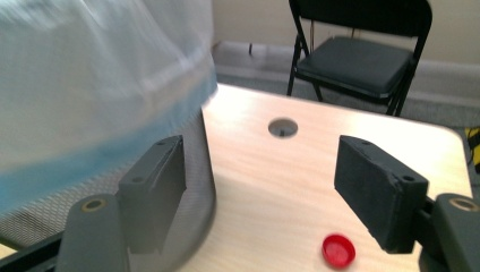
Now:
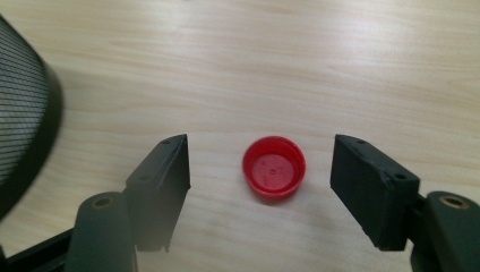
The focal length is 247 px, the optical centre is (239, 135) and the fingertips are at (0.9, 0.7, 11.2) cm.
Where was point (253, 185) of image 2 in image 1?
[326, 257]
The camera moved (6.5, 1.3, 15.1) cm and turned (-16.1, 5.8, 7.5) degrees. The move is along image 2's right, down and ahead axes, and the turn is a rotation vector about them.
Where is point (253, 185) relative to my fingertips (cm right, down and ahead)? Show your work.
Same point in image 1: (326, 257)
Lens distortion: small
Corrected for the turn = (326, 257) rotated by (16.1, -5.8, -7.5) degrees = (302, 168)
Disparity in x = 302 − 253 = 49 px
Pixels from centre = 302 − 239 = 63 px
Depth = (focal length × move right − pixels from centre × move ahead) ÷ disparity = (247 × 6.5 − 63 × 15.1) ÷ 49 = (1605.5 − 951.3) ÷ 49 = 654.2 ÷ 49 = 13.4 cm
Right of the camera = (x − centre x) × depth ÷ focal length = (253 − 239) × 13.4 ÷ 247 = 0.8 cm
Down from the camera = (y − centre y) × depth ÷ focal length = (185 − 135) × 13.4 ÷ 247 = 2.7 cm
Offset = (right, down, depth) − fingertips = (0.8, 2.7, 13.4) − (0.9, 0.7, 11.2) = (-0.1, 2.0, 2.2) cm
Is that point where the fingertips would close? no
